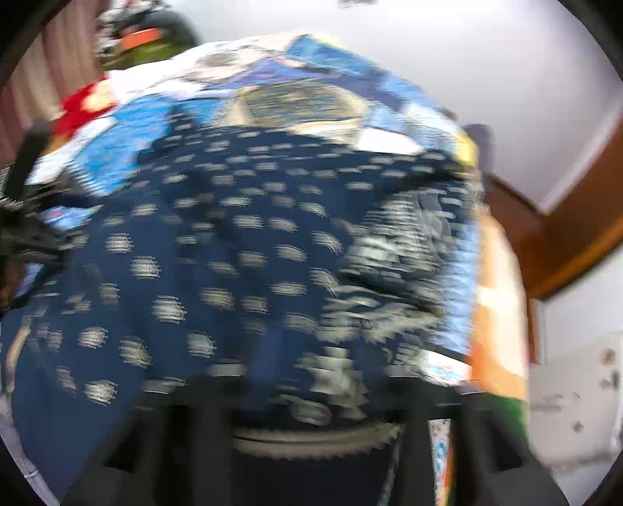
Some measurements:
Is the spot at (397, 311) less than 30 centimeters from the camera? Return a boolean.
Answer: true
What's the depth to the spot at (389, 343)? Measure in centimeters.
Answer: about 13.5 centimeters
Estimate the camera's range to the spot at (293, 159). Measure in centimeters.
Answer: about 20.7 centimeters
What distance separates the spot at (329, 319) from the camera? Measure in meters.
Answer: about 0.143 meters
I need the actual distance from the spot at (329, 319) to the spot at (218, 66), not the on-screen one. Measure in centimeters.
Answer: about 67.9 centimeters
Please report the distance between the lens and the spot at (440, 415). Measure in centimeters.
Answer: about 6.0 centimeters
